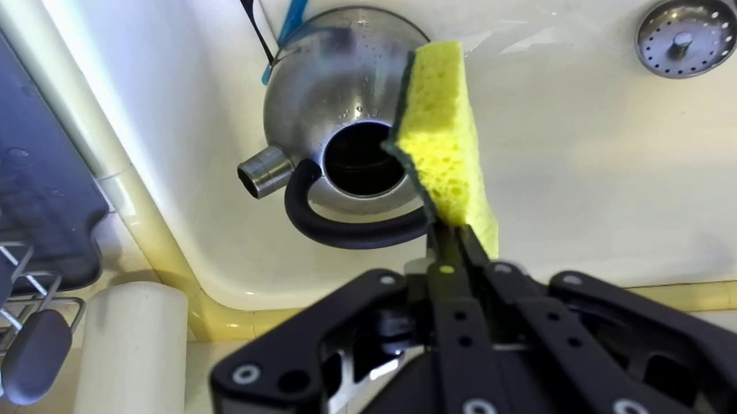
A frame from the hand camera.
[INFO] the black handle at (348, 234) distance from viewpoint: 27.0 centimeters.
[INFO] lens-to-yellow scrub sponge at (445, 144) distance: 13.8 centimeters.
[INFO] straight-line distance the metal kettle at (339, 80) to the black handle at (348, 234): 15.0 centimeters.
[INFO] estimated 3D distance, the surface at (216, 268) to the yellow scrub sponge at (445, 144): 34.5 centimeters.
